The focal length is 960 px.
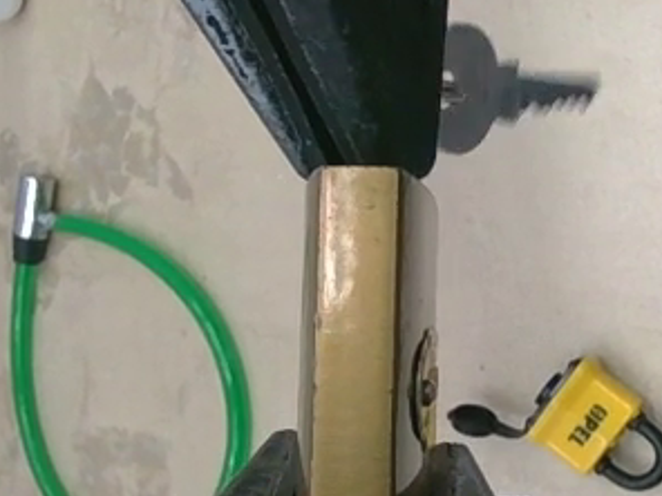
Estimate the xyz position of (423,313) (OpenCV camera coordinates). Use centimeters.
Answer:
(1.0, 0.7, 10.6)

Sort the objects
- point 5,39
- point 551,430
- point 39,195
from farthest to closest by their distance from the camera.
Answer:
point 5,39 → point 39,195 → point 551,430

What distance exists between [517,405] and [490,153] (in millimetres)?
129

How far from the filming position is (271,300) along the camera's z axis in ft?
1.832

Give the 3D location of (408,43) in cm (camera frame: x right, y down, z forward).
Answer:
(0.9, -2.4, 11.5)

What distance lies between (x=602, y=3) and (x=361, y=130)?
38.4 centimetres

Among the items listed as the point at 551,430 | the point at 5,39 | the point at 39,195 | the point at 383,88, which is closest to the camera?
the point at 383,88

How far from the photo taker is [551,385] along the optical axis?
0.440 metres

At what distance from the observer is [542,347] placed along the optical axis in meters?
0.471

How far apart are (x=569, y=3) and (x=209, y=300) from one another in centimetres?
26.7

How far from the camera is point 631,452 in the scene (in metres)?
0.443

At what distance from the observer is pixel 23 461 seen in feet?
2.184

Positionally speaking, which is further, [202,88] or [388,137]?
[202,88]

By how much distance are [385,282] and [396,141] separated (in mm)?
25

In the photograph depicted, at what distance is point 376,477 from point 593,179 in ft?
1.272

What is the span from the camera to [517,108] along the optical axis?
1.578 feet

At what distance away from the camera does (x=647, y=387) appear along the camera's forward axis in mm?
442

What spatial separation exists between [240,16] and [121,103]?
0.536 meters

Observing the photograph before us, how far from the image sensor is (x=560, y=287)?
1.529 feet

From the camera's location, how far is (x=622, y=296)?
44.9cm

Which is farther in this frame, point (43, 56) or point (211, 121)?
point (43, 56)

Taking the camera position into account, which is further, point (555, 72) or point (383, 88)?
point (555, 72)

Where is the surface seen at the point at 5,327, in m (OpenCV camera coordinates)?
(-0.220, 0.055, 0.677)
